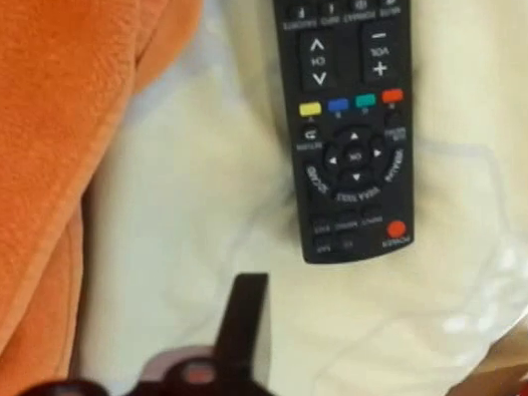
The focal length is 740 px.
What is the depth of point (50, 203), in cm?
25.4
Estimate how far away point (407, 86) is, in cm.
29.0
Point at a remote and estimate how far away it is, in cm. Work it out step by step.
Location: (345, 73)
Opposite edges: (280, 58), (411, 57)
Size in pixels = √((411 - 280)² + (58 - 57)²) = 131 px
True size ≈ 5.1 cm
Distance from the camera = focal length × true size / size in pixels = 740 × 5.1 / 131 = 28.8 cm
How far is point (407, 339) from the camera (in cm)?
38.2
